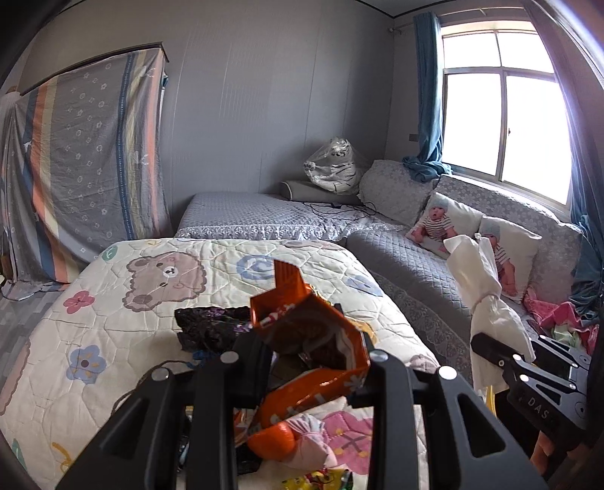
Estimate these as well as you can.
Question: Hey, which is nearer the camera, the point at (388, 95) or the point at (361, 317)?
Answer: point at (361, 317)

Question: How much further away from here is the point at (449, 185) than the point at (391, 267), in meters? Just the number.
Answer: 0.33

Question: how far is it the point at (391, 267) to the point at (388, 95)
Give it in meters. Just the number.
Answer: 2.17

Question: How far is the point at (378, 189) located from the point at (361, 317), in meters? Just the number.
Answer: 1.76

